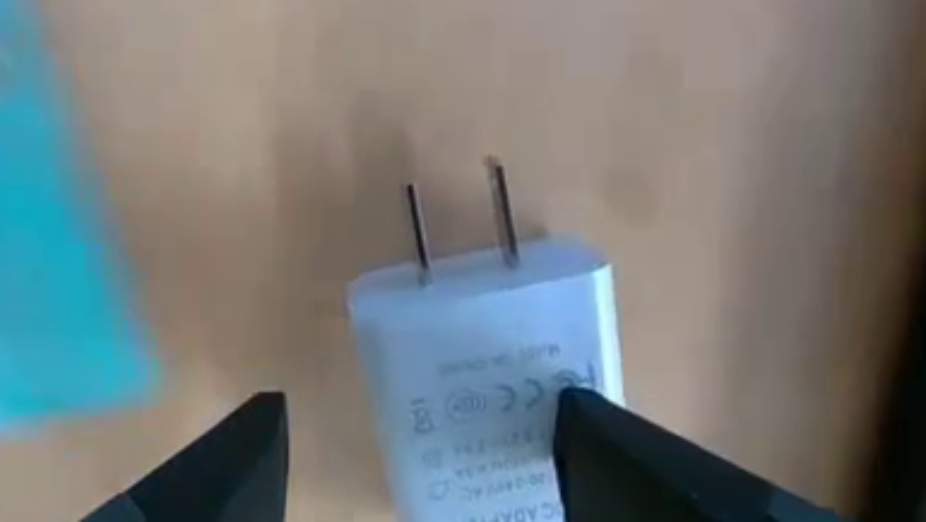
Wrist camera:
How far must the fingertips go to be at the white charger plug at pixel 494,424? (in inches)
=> 0.4 inches
